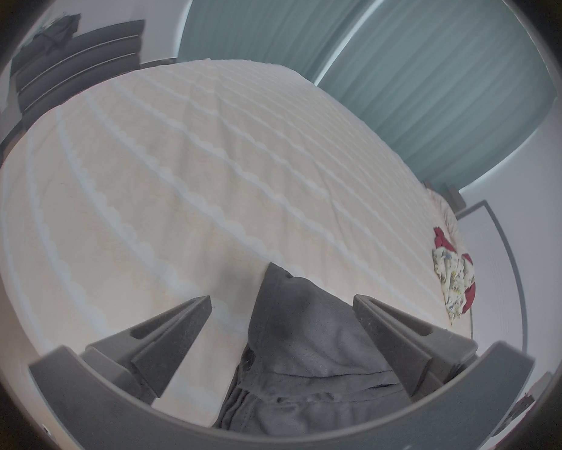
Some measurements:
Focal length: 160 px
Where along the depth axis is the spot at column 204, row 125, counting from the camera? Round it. 22 centimeters
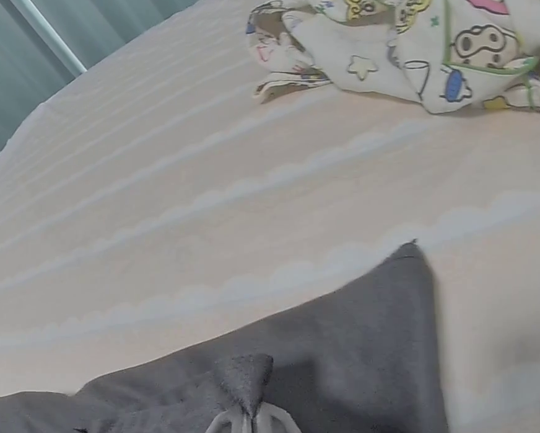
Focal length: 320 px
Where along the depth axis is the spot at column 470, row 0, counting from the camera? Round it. 16 centimeters
